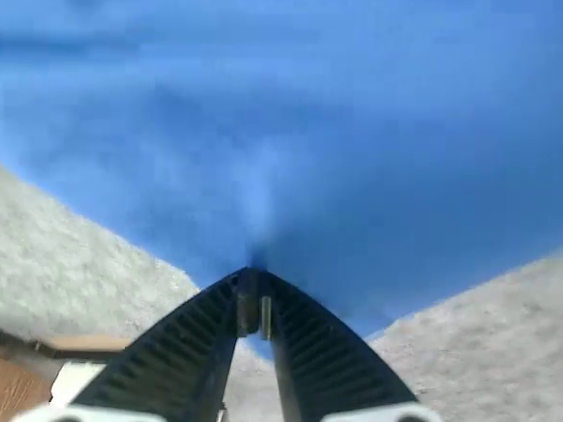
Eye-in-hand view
**Question:** Is it more than 0.074 m from the camera to the blue shirt at [334, 154]? Return JSON.
**Answer:** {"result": true}

**Question:** depth from camera for the spot at pixel [13, 166]
[m] Return JSON.
**Answer:** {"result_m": 0.15}

**Question:** Ranking the spot at pixel [475, 364] and the spot at pixel [304, 89] by distance from the camera, which comes out farther? Return JSON.
**Answer:** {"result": "spot at pixel [475, 364]"}

**Question:** Determine whether the spot at pixel [254, 418] or the spot at pixel [537, 320] is closer to the camera. Return JSON.
**Answer:** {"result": "spot at pixel [537, 320]"}

**Question:** From the spot at pixel [254, 418], how far is the blue shirt at [334, 154]? [m] Return JSON.
**Answer:** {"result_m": 0.20}

**Question:** Which is nearer to us in this shot, the spot at pixel [345, 335] or the spot at pixel [432, 404]? Return JSON.
**Answer:** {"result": "spot at pixel [345, 335]"}

**Question:** Estimate the true distance between the spot at pixel [432, 404] and the spot at pixel [345, 335]. [m] Return JSON.
**Answer:** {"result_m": 0.14}

